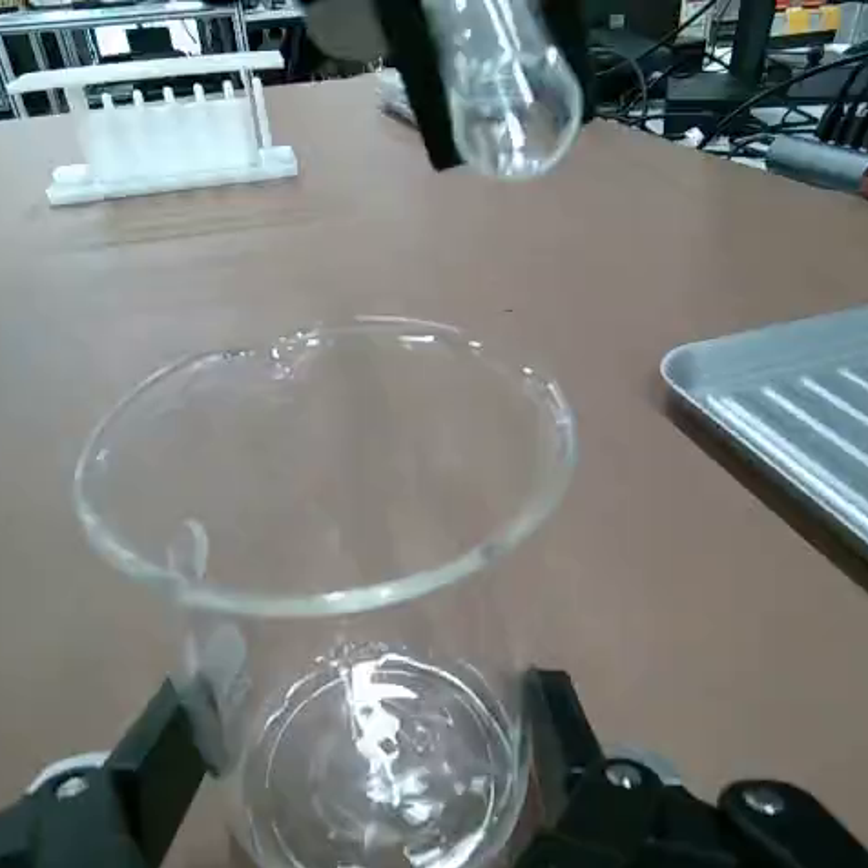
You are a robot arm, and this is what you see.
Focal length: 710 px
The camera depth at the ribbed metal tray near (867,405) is 28 centimetres.
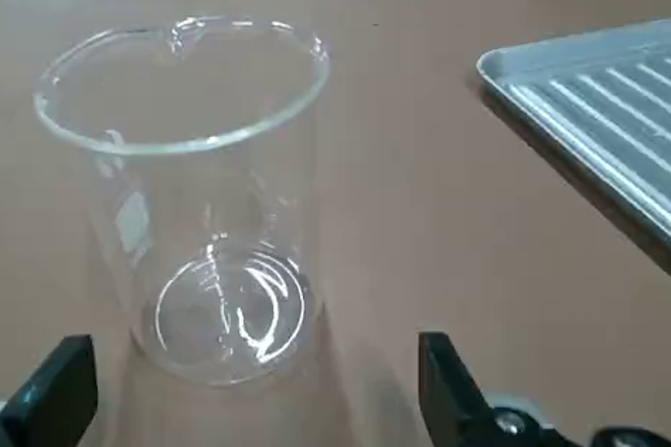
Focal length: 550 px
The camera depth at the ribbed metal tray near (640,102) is 30 centimetres.
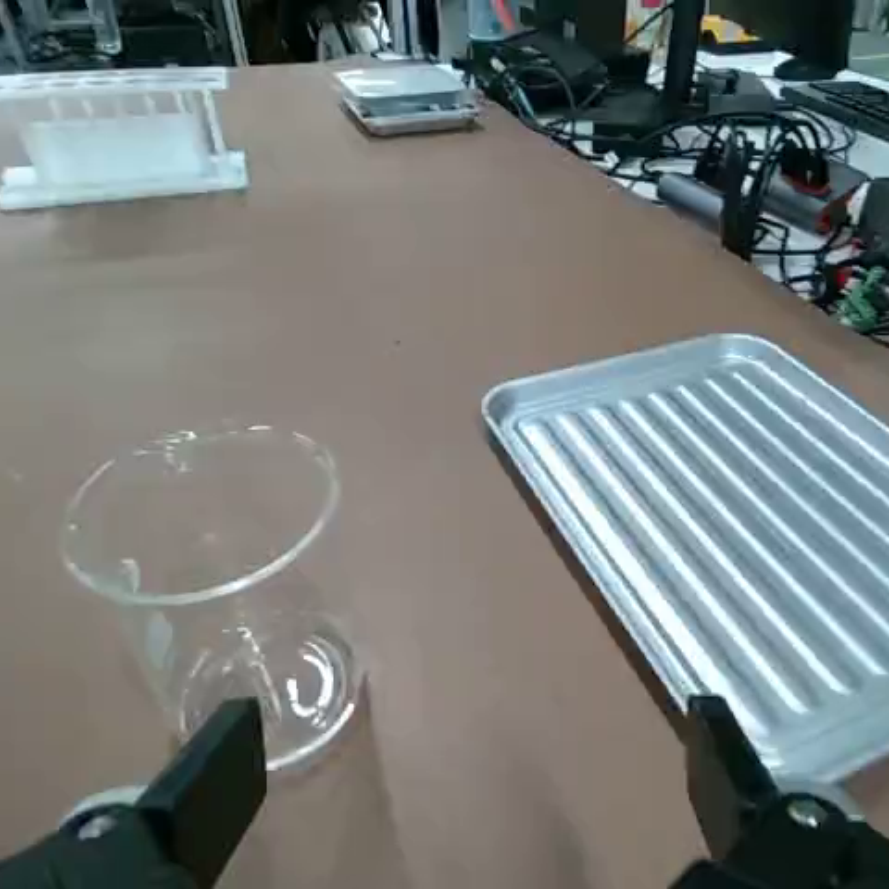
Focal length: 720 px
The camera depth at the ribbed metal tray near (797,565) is 32 centimetres.
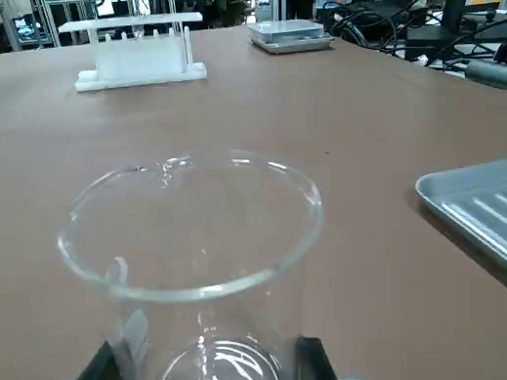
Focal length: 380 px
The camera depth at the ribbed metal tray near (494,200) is 28 centimetres.
